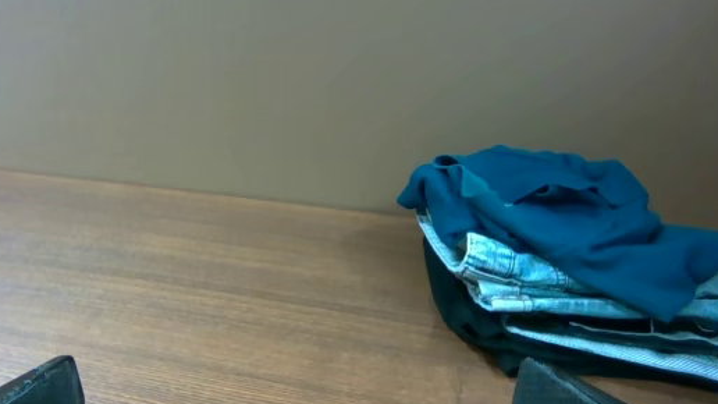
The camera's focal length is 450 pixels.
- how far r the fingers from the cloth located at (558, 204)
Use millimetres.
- 405mm
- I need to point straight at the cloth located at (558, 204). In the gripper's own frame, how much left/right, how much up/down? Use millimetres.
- right: 232mm / down: 95mm
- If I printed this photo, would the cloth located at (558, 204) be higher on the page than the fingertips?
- yes
